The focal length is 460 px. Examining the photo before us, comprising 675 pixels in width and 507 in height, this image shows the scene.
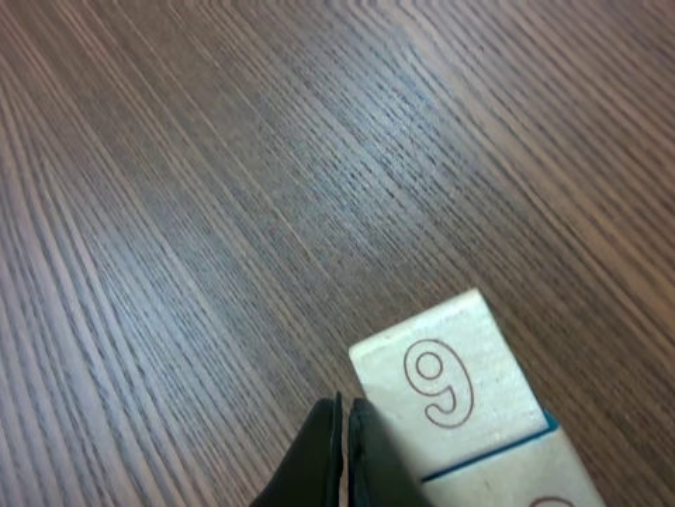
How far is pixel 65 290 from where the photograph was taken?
0.160m

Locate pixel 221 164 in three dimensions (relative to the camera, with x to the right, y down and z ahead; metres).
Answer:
(-0.038, -0.029, 0.149)

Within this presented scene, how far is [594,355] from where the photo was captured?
10.9cm

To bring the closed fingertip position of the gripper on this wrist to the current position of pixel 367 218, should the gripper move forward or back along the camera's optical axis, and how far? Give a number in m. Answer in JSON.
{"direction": "forward", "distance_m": 0.037}

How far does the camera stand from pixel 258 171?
0.145 metres

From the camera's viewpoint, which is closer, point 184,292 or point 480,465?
point 480,465

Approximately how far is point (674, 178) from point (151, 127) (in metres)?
0.159

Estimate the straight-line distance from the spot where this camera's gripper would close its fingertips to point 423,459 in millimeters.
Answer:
18

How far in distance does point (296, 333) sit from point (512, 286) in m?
0.061

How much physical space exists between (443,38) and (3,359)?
18.4cm

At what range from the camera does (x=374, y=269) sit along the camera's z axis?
5.06 inches

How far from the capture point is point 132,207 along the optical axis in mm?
157

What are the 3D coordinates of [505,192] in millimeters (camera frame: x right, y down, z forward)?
(45, -16, 121)

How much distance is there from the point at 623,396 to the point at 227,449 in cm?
10.6

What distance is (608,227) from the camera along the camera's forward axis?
11.3 centimetres

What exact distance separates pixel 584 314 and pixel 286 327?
0.079 meters

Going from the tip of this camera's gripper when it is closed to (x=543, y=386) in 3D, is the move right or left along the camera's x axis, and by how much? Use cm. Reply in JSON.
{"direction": "right", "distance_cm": 4.9}

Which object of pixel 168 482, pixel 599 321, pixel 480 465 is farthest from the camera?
pixel 168 482

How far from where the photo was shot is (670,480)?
3.95 inches

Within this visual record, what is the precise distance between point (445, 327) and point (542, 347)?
37 millimetres

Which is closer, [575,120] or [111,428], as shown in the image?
[575,120]

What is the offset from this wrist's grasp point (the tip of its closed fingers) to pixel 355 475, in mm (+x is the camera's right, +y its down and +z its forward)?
(1, -3, -31)

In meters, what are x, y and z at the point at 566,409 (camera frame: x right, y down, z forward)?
(0.055, 0.038, 0.109)

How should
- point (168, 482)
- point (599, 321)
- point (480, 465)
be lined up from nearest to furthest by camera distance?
point (480, 465), point (599, 321), point (168, 482)

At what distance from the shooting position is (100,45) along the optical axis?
0.573 ft

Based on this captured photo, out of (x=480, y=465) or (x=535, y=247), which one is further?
(x=535, y=247)

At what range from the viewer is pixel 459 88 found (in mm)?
130
